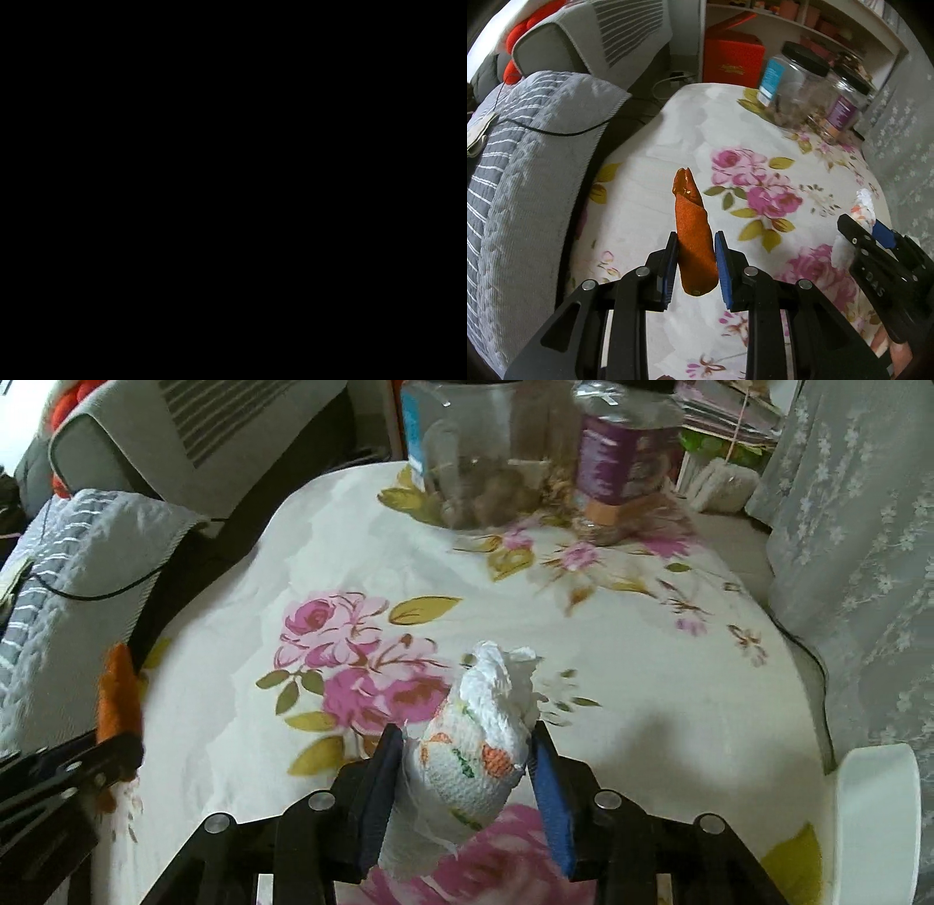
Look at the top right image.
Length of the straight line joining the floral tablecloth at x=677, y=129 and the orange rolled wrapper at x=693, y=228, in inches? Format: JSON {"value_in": 9.3}
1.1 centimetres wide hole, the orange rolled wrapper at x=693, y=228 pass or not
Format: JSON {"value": false}
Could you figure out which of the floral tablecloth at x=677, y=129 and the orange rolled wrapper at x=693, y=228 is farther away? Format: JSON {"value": "floral tablecloth"}
